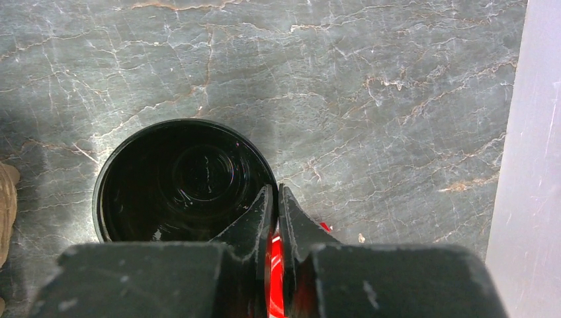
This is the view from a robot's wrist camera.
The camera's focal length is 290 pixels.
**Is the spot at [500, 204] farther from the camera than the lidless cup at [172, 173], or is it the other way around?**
The spot at [500, 204]

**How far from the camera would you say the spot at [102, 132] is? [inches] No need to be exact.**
Approx. 9 inches

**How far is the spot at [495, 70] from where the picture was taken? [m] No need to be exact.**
Approx. 0.28 metres

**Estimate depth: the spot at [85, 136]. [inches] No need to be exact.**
Approx. 9 inches

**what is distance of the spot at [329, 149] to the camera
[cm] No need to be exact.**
Approx. 26 centimetres

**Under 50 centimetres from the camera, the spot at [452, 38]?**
Yes

